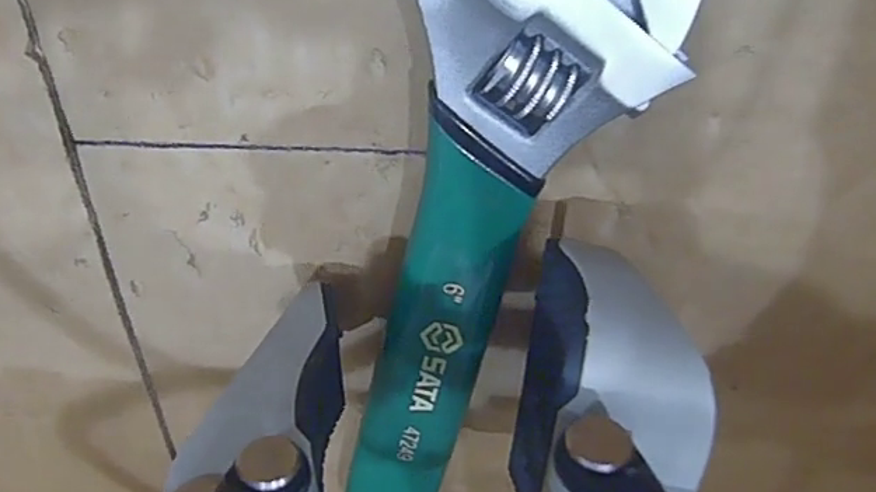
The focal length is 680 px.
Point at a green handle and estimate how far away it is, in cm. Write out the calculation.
Position in the image: (439, 332)
Opposite edges: (388, 323), (486, 346)
Apparent span = sqrt((486 - 388)**2 + (346 - 323)**2) = 101 px
Actual span ~ 1.8 cm
Distance from the camera = focal length * actual span / apparent span = 680 * 1.8 / 101 = 12.1 cm
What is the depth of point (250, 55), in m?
0.101
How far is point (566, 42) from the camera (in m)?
0.087
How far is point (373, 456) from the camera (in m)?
0.139
